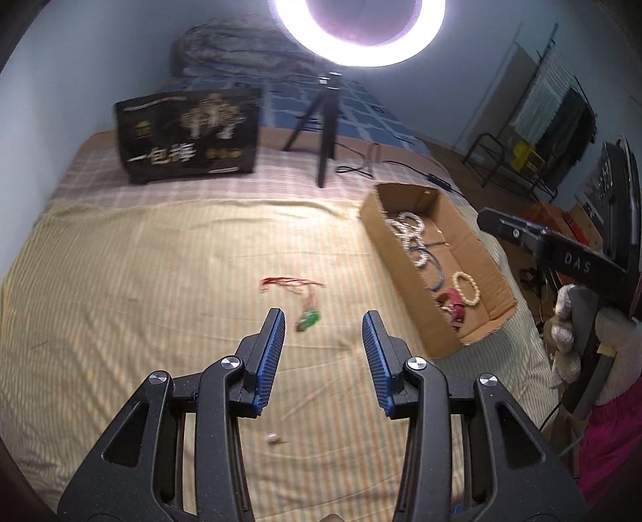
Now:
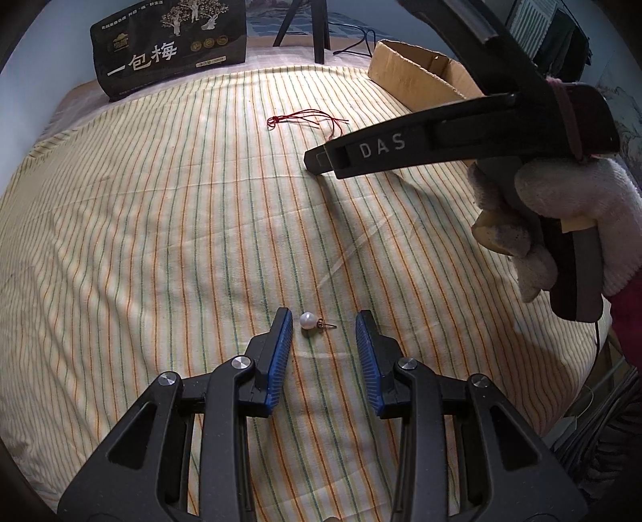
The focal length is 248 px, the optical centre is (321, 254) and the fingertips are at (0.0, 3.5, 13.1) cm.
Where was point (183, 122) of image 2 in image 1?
[196, 259]
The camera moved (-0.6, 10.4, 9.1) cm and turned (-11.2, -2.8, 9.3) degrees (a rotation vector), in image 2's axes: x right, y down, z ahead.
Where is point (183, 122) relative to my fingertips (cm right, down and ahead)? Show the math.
Match in image 1: (196, 259)
Lens distortion: too large to triangulate
Estimated depth ≈ 18.8 cm
Right of the camera ≈ -13.4 cm
Down from the camera ≈ -12.8 cm
Offset = (right, down, depth) - fingertips = (-13.4, -12.8, 18.8) - (0.0, 3.5, 13.1) = (-13.4, -16.3, 5.7) cm
Between the fingers? no
